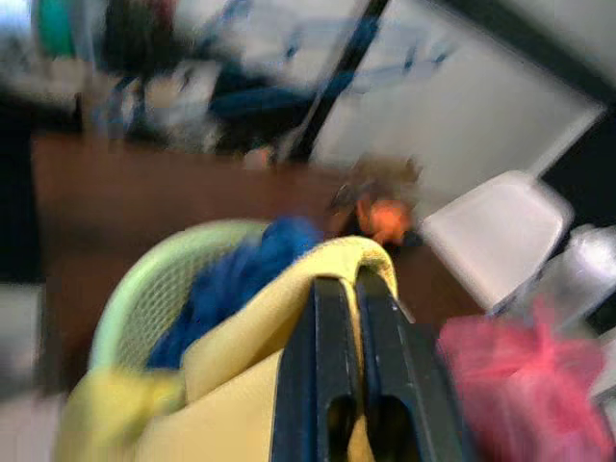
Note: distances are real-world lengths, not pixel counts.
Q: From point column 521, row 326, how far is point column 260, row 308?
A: 0.501 m.
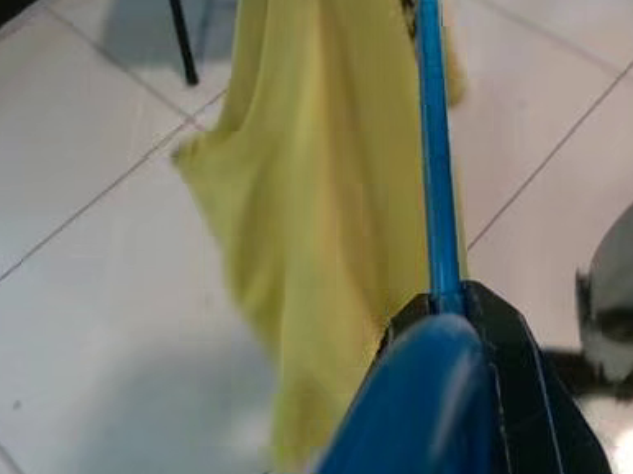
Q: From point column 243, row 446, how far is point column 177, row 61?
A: 0.664 m.
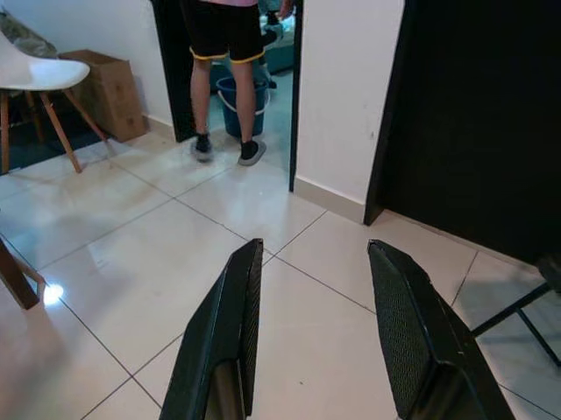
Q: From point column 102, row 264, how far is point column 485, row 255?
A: 1.177 m.
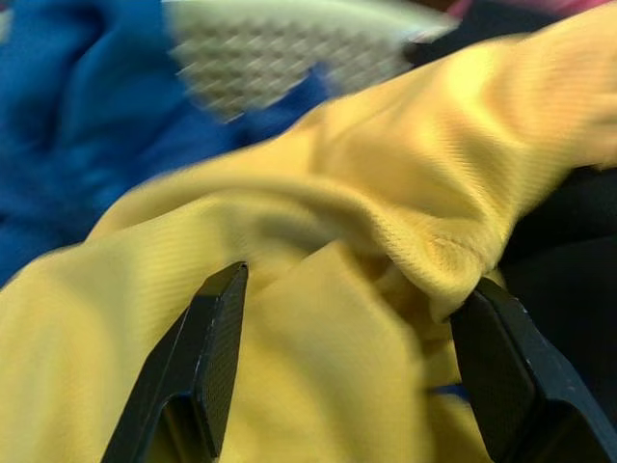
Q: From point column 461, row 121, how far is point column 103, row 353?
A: 0.102 m.
